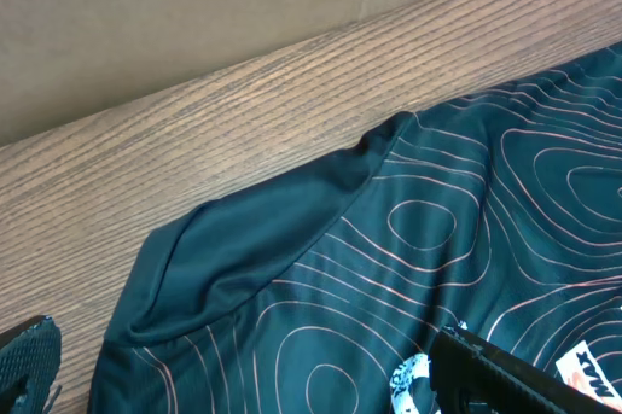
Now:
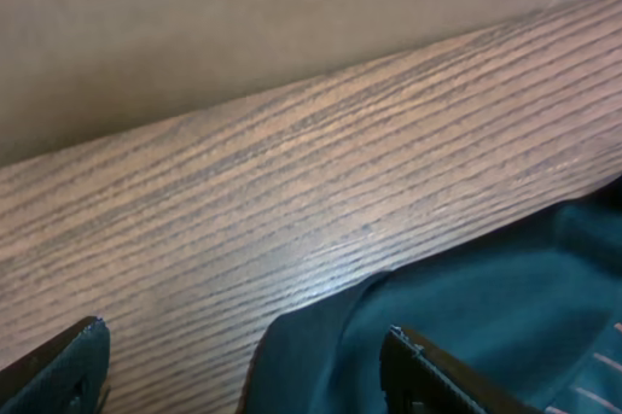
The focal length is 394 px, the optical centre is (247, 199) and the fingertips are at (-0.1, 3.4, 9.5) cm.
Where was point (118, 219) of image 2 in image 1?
[58, 182]
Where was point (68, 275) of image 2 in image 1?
[27, 218]
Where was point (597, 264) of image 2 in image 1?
[336, 186]
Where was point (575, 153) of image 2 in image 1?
[355, 121]
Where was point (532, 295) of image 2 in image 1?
[297, 206]
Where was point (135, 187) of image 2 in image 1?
[69, 161]
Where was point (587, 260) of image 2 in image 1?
[331, 184]
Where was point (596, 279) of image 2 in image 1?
[334, 194]
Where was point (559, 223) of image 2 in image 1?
[322, 166]
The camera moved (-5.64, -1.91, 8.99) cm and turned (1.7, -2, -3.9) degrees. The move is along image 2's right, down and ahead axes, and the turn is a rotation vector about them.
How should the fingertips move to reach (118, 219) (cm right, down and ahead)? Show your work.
Same point in image 1: (58, 182)
Lens distortion: small
With the camera's turn undone = (58, 182) rotated by (-1.7, 2, 3.9) degrees = (76, 182)
Disparity in x = 76 - 118 = -42 px
Pixels from centre = 76 - 247 = -171 px
Depth = (focal length * move right - pixels from centre * move ahead) / disparity = (394 * (-5.64) - (-171) * 8.99) / (-42) = (-2222.16 - (-1537.29)) / (-42) = -684.87 / (-42) = 16.3 cm
Right of the camera = (x - centre x) * depth / focal length = (118 - 247) * 16.3 / 394 = -5.3 cm
Down from the camera = (y - centre y) * depth / focal length = (219 - 199) * 16.3 / 394 = 0.8 cm
From the fingertips = (right, down, depth) - fingertips = (-5.3, 0.8, 16.3) - (-0.1, 3.4, 9.5) = (-5.2, -2.6, 6.8) cm
Between the fingers? no
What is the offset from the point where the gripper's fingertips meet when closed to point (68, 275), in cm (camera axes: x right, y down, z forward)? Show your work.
Same point in image 1: (27, 218)
Lens distortion: small
With the camera's turn undone = (27, 218) rotated by (-1.7, 2, 3.9) degrees = (43, 215)
Disparity in y = 215 - 275 = -60 px
Pixels from centre = 215 - 199 = 16 px
Depth = (focal length * move down - pixels from centre * move ahead) / disparity = (394 * (-1.91) - 16 * 8.99) / (-60) = (-752.54 - 143.84) / (-60) = -896.38 / (-60) = 14.9 cm
Right of the camera = (x - centre x) * depth / focal length = (68 - 247) * 14.9 / 394 = -6.8 cm
Down from the camera = (y - centre y) * depth / focal length = (275 - 199) * 14.9 / 394 = 2.9 cm
From the fingertips = (right, down, depth) - fingertips = (-6.8, 2.9, 14.9) - (-0.1, 3.4, 9.5) = (-6.7, -0.5, 5.4) cm
Between the fingers? no
